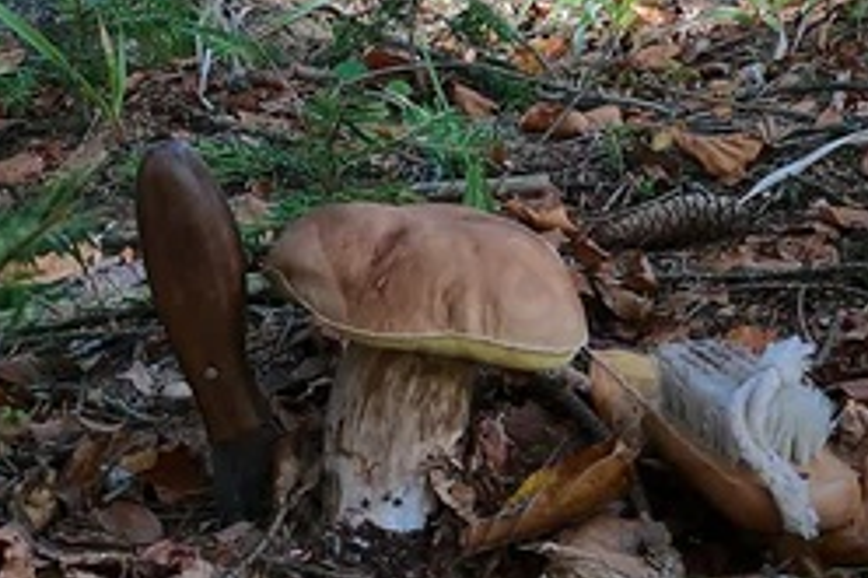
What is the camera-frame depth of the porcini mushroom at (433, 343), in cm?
37.0
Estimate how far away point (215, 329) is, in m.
0.397
